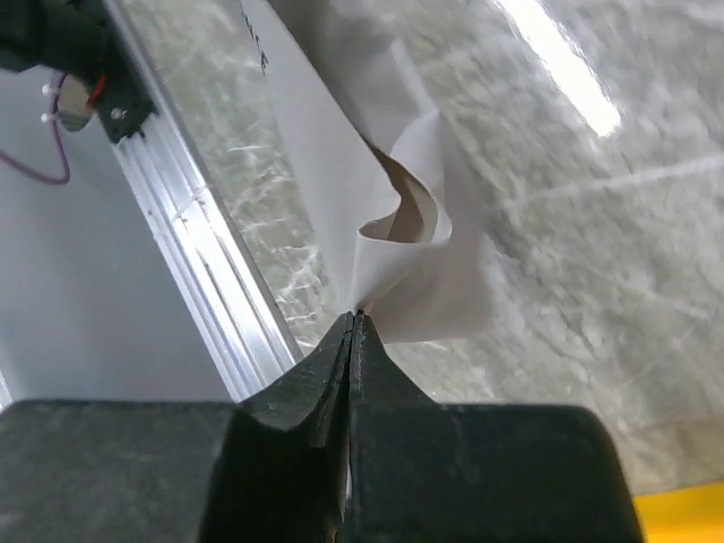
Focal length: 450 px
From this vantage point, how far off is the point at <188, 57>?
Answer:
413 millimetres
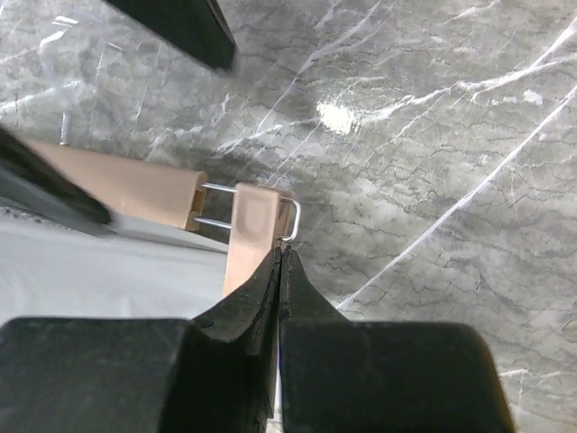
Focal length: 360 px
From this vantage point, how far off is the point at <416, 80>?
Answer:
175 millimetres
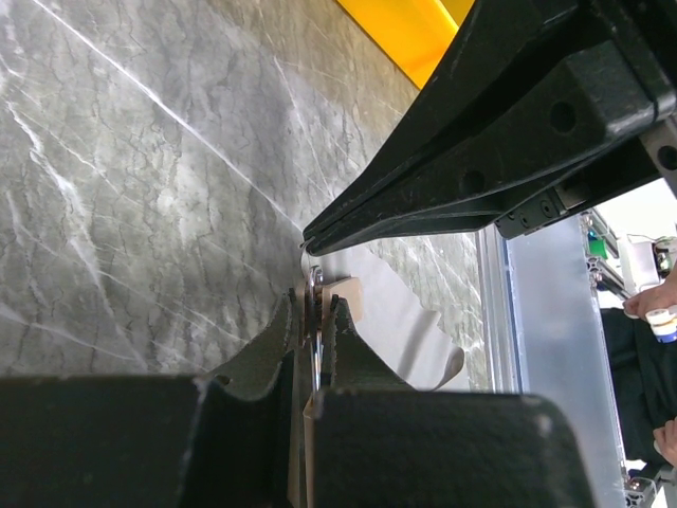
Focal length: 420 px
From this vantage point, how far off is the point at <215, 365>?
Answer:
183 millimetres
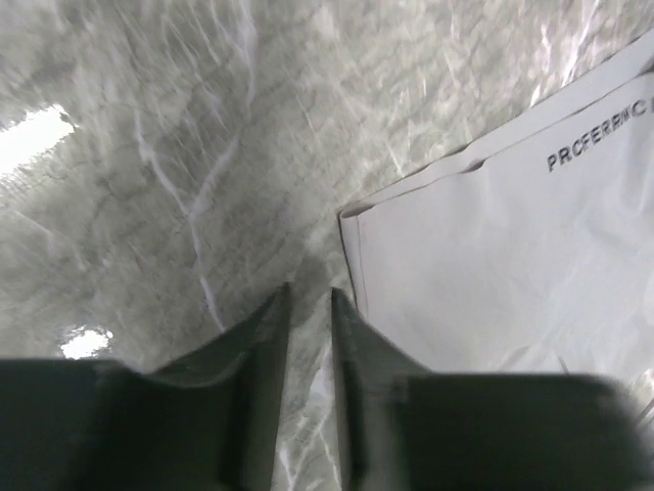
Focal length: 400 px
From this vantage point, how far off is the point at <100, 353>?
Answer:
130 millimetres
